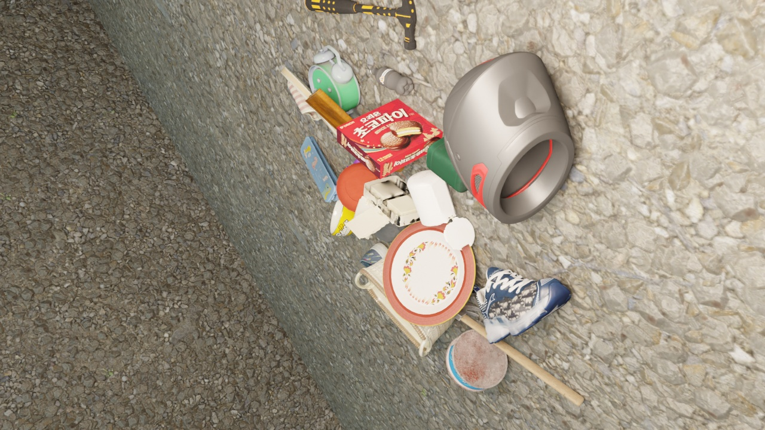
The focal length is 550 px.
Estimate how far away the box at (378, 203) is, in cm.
119.4
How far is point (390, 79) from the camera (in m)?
1.044
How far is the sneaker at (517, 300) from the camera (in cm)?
103.4
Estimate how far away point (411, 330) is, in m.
1.244
